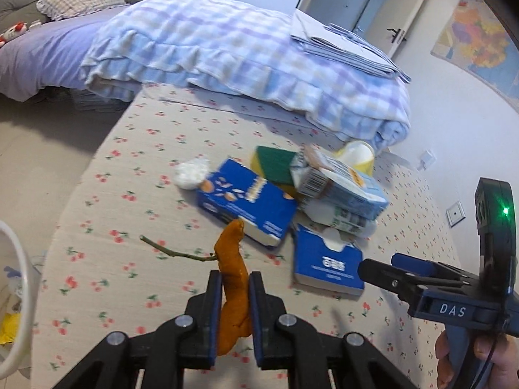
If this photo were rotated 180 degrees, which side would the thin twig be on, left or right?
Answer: Right
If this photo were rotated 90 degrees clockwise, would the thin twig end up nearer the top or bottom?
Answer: Top
